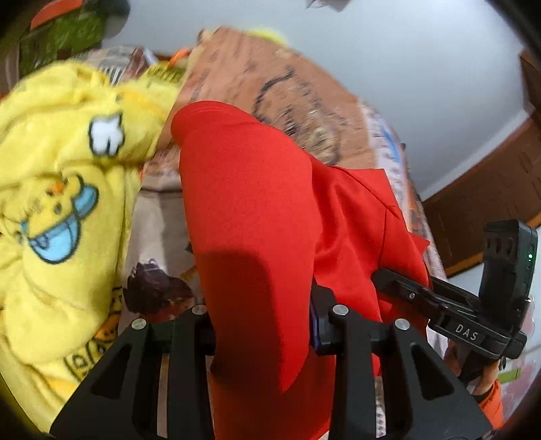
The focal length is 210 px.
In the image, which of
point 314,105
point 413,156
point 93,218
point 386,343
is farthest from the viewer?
point 413,156

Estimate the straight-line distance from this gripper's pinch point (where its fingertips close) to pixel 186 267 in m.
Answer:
0.13

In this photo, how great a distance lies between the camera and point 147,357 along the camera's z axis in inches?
2.04

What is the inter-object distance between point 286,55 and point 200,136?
35.9cm

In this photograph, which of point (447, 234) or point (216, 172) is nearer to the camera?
point (216, 172)

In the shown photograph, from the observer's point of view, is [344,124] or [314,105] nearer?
[314,105]

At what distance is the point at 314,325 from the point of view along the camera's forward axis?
7.7 cm

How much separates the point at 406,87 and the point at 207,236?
4.887 feet

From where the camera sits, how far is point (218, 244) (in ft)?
0.25

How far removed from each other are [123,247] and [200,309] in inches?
4.95

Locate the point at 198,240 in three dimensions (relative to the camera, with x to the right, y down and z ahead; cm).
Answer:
(-3.0, 0.9, 8.1)

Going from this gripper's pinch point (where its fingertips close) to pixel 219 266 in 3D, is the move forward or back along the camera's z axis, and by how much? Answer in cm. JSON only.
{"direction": "back", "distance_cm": 5.5}

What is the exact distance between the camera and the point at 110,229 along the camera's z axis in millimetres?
126

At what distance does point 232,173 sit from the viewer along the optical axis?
3.47 inches

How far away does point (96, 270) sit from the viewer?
0.351 feet

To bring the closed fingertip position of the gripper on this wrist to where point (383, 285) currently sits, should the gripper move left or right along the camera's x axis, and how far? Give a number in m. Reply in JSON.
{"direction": "right", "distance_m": 0.099}

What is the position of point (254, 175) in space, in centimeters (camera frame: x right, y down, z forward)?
(-0.7, -1.8, 8.9)

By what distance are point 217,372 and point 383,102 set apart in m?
1.50

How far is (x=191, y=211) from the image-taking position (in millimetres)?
86

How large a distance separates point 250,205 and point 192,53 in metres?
0.26

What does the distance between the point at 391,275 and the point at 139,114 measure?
29.0cm

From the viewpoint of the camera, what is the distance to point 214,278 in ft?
0.25

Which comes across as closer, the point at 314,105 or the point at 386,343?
the point at 386,343

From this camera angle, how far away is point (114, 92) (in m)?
0.15

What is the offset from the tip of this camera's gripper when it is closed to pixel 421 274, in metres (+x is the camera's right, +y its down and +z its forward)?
(0.141, 0.018, 0.021)

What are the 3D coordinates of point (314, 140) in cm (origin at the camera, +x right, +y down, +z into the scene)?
(7.8, -13.6, 34.3)

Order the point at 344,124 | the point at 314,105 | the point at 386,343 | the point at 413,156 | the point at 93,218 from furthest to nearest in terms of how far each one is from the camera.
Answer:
the point at 413,156 > the point at 344,124 > the point at 314,105 > the point at 93,218 > the point at 386,343
